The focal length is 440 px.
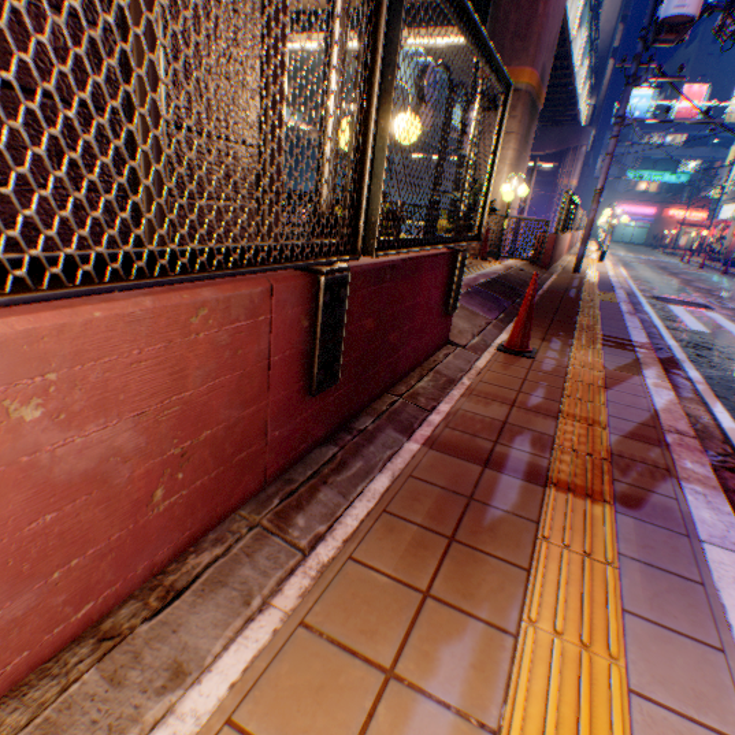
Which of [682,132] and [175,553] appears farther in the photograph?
[682,132]

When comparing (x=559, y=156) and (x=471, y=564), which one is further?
(x=559, y=156)

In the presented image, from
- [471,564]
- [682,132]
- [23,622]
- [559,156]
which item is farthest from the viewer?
[682,132]

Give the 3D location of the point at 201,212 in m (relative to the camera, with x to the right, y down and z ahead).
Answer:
(-1.20, -1.11, 3.18)

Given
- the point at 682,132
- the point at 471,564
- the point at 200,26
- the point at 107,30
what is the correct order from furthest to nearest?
the point at 682,132 → the point at 200,26 → the point at 107,30 → the point at 471,564

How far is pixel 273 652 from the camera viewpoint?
4.40 ft

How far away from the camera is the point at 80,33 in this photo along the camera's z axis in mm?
2225

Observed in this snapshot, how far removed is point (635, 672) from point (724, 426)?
360 cm

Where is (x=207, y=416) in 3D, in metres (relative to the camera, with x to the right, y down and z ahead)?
(-0.57, 0.18, 1.54)

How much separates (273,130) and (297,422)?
227 cm

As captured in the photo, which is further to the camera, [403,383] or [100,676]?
[403,383]

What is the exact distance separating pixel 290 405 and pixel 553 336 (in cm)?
463

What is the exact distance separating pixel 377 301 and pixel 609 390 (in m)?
2.59

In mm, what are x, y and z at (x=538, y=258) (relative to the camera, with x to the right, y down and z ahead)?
(4906, -3123, 12752)

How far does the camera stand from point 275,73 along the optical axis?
3.08m

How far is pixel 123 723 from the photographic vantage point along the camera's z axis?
1.10 metres

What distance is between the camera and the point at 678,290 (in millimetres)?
14486

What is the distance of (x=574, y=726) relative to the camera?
1.24 m

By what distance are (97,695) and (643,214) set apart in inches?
3093

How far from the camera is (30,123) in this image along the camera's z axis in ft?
6.97

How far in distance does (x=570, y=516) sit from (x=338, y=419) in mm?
1313

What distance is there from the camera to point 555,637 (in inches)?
59.1

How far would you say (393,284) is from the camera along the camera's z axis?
2.82 meters
